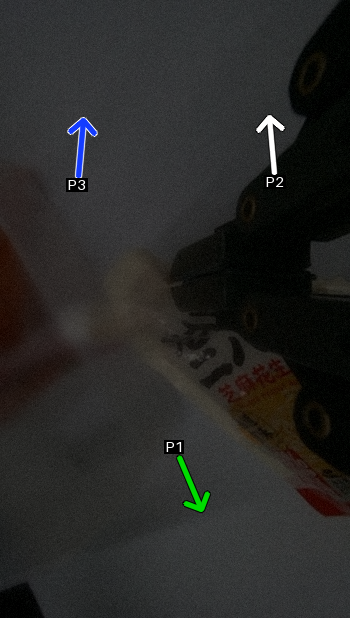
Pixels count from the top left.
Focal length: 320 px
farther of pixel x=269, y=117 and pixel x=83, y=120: Pixel x=83, y=120.
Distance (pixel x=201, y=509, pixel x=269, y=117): 22.0 cm.
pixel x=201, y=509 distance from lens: 19.7 cm.
